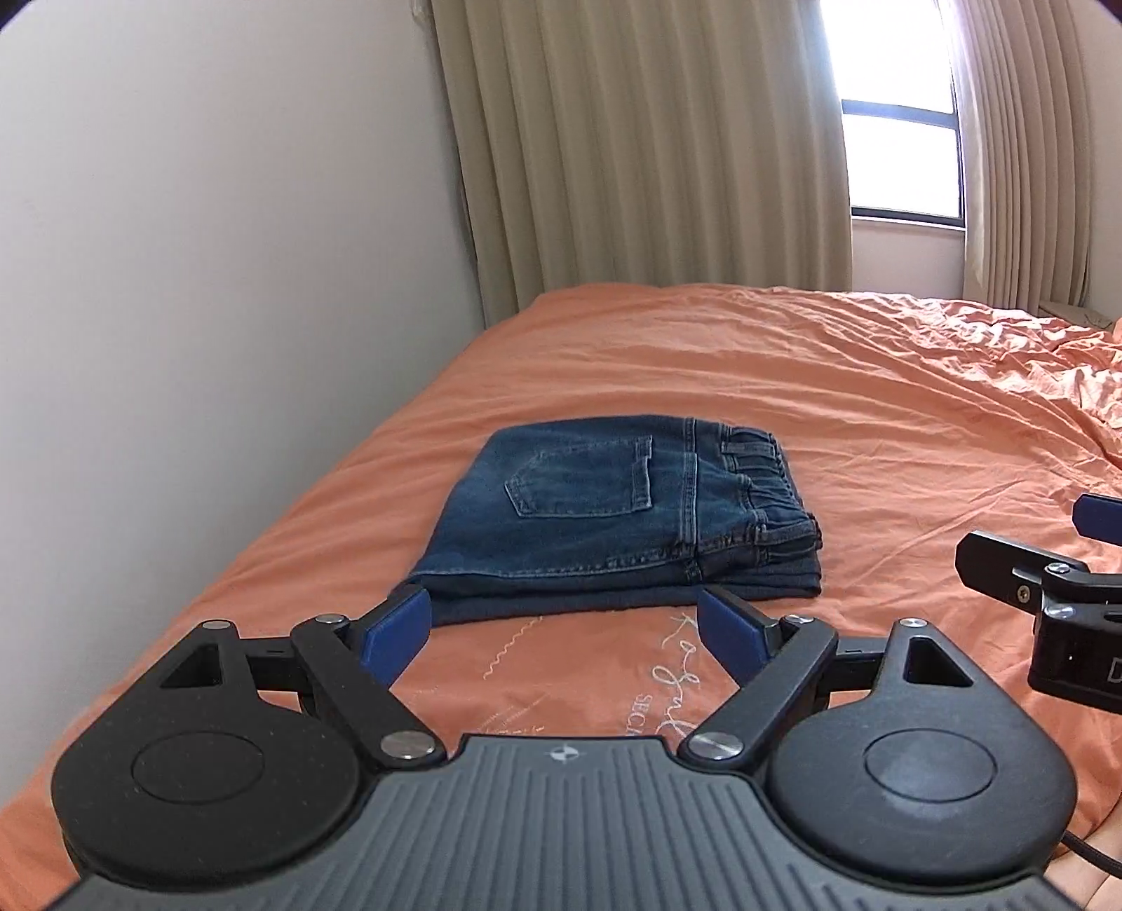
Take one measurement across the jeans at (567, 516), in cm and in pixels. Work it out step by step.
True size ≈ 30.6 cm
Edges: (436, 527), (800, 499)
Size in pixels = √((800 − 436)² + (527 − 499)²) = 365 px
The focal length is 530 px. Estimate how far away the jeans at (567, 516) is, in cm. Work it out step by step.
Distance = focal length × true size / size in pixels = 530 × 30.6 / 365 = 44.4 cm
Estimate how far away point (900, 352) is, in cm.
77.4
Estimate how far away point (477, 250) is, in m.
1.94
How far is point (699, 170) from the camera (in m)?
1.54
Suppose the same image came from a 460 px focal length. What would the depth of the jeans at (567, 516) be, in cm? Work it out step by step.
Distance = focal length × true size / size in pixels = 460 × 30.6 / 365 = 38.6 cm
